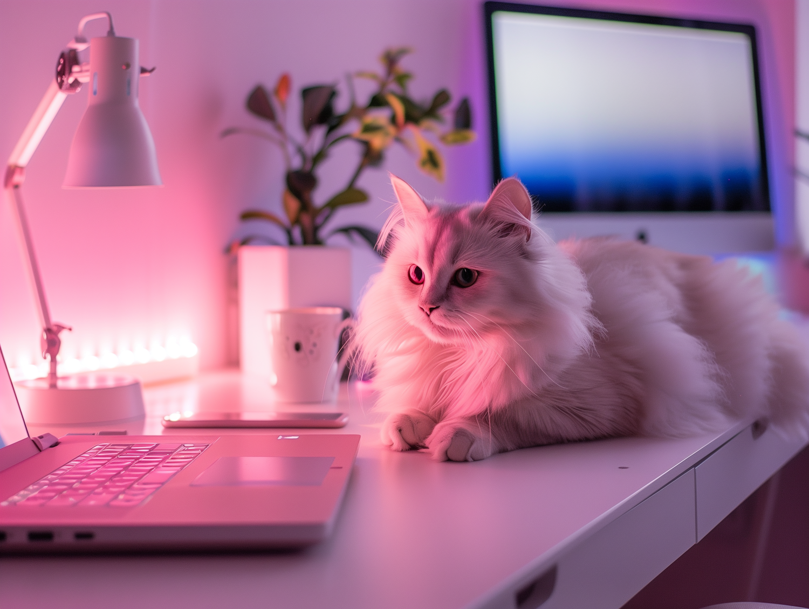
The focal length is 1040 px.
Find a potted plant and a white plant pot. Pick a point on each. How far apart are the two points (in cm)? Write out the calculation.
Potted plant: pixel (302, 181), depth ~ 121.7 cm
White plant pot: pixel (286, 290), depth ~ 116.1 cm
Difference in the image plane ~ 12.9 cm
Depth difference = 121.7 - 116.1 = 5.6 cm
Total distance = sqrt(difference in the image plane**2 + depth difference**2) = sqrt(12.9**2 + 5.6**2) = 14.1 cm
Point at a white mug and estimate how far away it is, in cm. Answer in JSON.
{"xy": [306, 353], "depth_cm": 105.3}
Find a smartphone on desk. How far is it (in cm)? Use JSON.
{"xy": [256, 420], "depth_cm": 94.1}
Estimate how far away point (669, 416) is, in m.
0.900
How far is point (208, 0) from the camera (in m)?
1.235
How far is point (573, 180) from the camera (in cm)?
160.4
